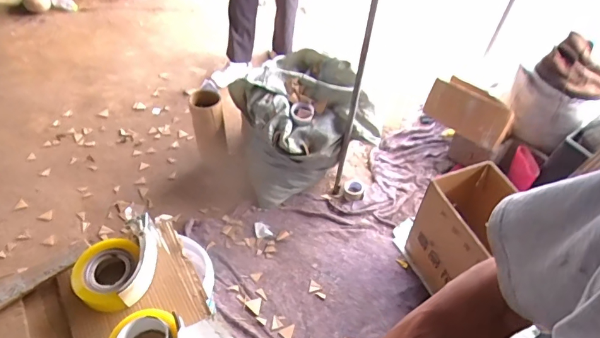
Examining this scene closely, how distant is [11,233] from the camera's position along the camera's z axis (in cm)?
165.5

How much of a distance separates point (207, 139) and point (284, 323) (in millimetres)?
860

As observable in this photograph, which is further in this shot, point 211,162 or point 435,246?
point 211,162

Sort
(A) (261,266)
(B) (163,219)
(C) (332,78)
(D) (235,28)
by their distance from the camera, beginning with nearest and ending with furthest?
(B) (163,219), (A) (261,266), (C) (332,78), (D) (235,28)

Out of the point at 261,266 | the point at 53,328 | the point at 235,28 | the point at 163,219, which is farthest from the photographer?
the point at 235,28

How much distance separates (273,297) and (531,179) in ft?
3.827

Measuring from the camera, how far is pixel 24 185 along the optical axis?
190.2 centimetres

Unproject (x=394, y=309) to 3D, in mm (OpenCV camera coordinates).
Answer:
(346, 513, 1483)

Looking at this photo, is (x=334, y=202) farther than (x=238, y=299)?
Yes

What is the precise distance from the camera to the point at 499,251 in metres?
0.399

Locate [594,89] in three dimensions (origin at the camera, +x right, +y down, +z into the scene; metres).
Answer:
(1.111, -0.301, 1.545)

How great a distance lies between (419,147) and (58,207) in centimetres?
173.4

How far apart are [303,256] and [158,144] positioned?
1.009m

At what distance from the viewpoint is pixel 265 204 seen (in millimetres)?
1812

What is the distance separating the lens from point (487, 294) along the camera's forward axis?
16.39 inches

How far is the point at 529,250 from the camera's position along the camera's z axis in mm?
366

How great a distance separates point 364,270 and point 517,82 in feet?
3.250

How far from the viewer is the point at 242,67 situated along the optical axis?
265.0cm

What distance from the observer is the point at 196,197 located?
1.908 metres

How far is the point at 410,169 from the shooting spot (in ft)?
6.576

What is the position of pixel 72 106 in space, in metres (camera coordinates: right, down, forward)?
(-1.274, -0.347, 2.274)

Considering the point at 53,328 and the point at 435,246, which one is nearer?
the point at 53,328

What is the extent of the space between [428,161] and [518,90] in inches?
20.18
